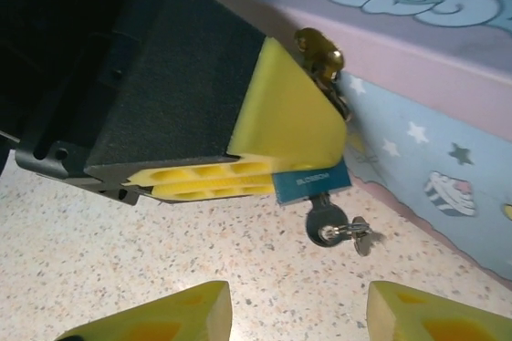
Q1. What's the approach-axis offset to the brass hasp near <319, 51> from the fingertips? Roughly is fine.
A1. The fingertips would come level with the brass hasp near <319, 51> after a forward move of 5 cm.

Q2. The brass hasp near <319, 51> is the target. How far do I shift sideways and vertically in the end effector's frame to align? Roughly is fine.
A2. To line the gripper up with the brass hasp near <319, 51> in its own frame, it should move 1 cm right and 5 cm up.

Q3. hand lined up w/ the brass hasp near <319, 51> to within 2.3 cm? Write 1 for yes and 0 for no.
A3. 0

